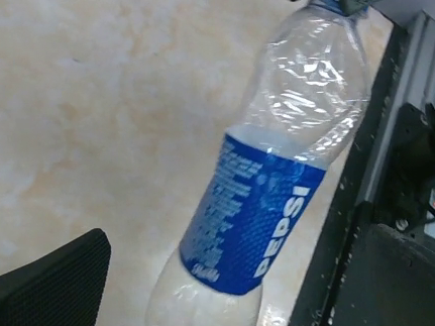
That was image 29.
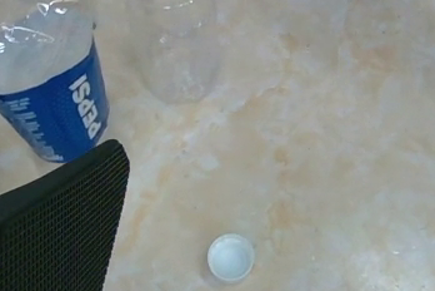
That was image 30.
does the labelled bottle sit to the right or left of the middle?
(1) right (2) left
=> 2
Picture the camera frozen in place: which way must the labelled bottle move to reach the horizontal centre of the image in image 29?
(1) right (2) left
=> 2
